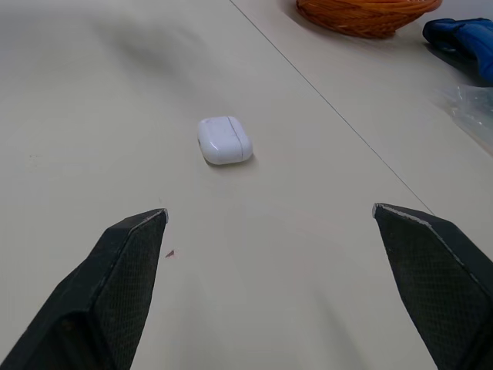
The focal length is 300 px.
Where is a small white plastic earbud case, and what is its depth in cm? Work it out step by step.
Location: (225, 142)
Endpoints: (199, 143), (247, 136)
Size in the image = √((247 - 199)² + (143 - 136)²) = 49 px
True size ≈ 4.0 cm
Distance from the camera = focal length × true size / size in the image = 300 × 4.0 / 49 = 24.5 cm
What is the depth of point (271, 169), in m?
0.26
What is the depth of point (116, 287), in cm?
6.4
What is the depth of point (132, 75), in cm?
31.5
